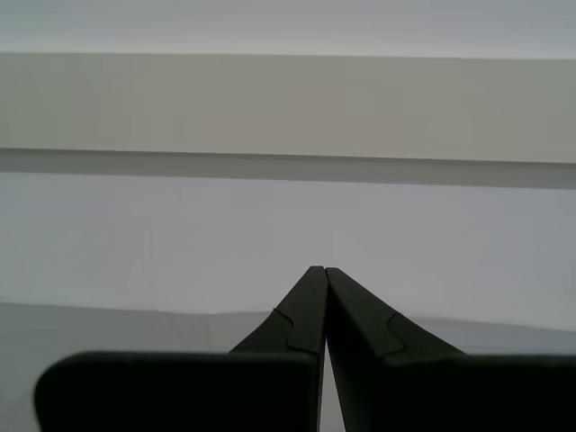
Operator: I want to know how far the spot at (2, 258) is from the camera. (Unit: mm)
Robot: 504
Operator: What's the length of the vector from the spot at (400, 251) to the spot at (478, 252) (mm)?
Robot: 104
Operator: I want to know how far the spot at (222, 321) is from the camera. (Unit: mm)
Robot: 502
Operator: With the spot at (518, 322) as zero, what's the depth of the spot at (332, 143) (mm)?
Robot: -96
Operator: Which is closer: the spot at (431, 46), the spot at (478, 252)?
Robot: spot at (431, 46)
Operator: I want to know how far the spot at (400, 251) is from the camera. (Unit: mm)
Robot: 469
